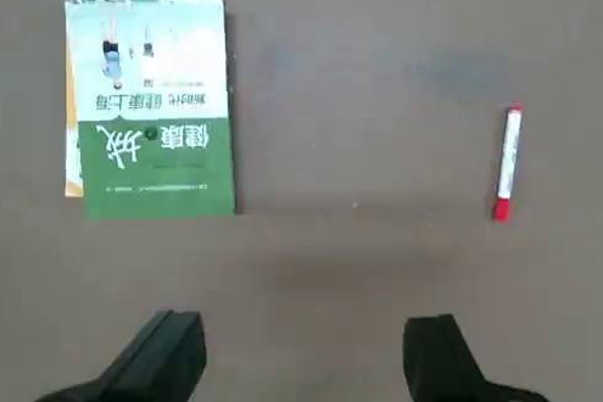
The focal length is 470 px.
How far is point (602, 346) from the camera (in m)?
0.626
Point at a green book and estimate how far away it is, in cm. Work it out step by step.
Position in the image: (145, 52)
Endpoints: (73, 105), (228, 102)
Apparent span = sqrt((228 - 73)^2 + (105 - 102)^2) = 155 px
Real span: about 17.6 cm
Distance = focal length * real span / apparent span = 470 * 17.6 / 155 = 53.4 cm
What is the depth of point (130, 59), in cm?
53.1
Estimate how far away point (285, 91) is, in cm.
57.0
